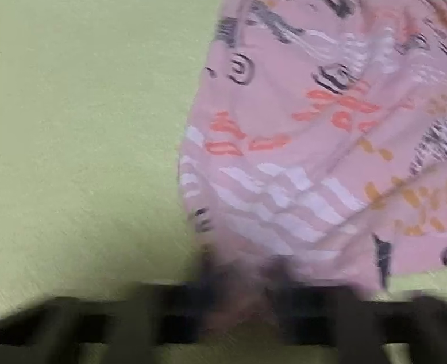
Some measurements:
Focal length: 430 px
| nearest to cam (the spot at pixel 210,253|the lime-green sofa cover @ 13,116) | the spot at pixel 210,253 |
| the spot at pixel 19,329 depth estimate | 8 centimetres |
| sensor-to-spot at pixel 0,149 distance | 20 centimetres |
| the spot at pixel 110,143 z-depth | 21 centimetres |
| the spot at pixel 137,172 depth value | 20 centimetres |
